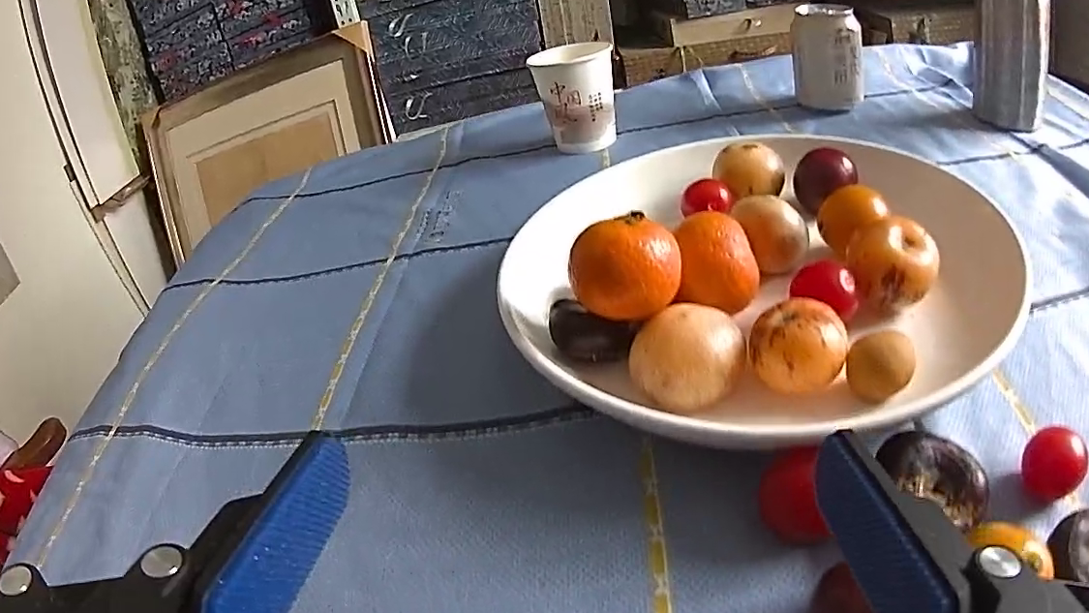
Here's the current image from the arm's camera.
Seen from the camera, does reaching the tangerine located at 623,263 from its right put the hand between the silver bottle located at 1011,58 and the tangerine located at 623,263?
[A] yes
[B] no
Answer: [A]
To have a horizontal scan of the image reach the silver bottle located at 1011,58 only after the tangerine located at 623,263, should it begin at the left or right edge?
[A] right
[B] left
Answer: [B]
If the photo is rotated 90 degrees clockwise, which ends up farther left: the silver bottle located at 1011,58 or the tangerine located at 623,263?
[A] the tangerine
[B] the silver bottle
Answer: [A]
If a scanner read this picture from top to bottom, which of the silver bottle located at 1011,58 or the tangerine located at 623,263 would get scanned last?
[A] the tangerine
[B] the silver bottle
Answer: [A]
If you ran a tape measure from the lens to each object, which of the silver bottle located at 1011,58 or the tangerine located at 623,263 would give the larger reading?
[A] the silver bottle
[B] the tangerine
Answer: [A]
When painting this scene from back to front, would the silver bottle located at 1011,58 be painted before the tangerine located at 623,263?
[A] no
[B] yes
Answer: [B]
